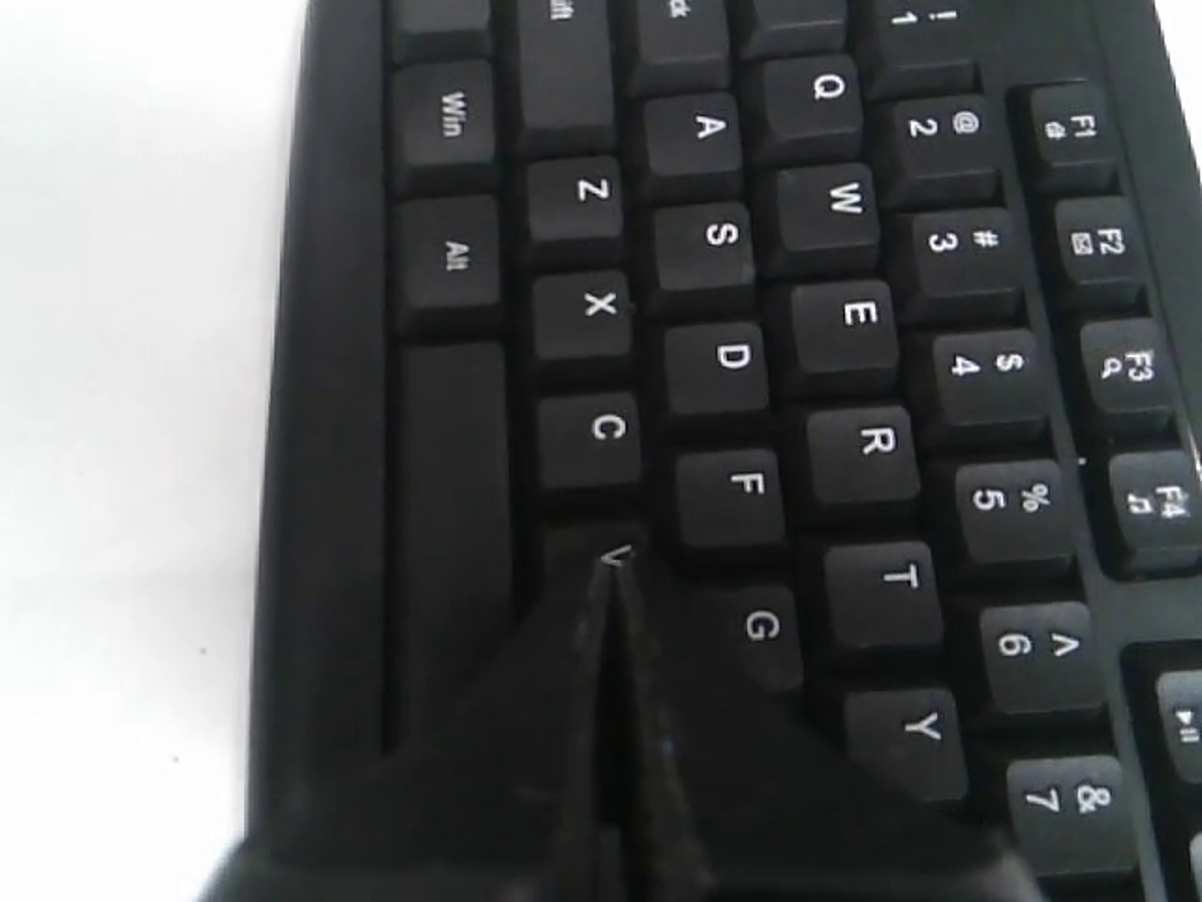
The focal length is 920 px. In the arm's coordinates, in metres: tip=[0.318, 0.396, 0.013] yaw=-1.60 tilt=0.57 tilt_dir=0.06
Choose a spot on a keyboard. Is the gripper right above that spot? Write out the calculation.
Keyboard: at (827, 339)
Spot straight below the gripper: (612, 672)
Gap right in the image ≈ 0.031 m
Gap up in the image ≈ 0.047 m
Image right, in the arm's axes = (cos(yaw), sin(yaw)) = (cos(-1.60), sin(-1.60)) = (-0.029, -1.000)
Image up, in the arm's axes = (-sin(yaw), cos(yaw)) = (1.000, -0.029)
Move = gap right × image right + gap up × image up = 0.031 × (-0.029, -1.000) + 0.047 × (1.000, -0.029) = (0.046, -0.032) m
Target = tip + move = (0.318, 0.396) + (0.046, -0.032) = (0.364, 0.364) m
Distance to move = √(0.046² + (-0.032)²) = 0.056 m
Lined up (within 0.02 m)? 0.056 ≥ 0.02, so no
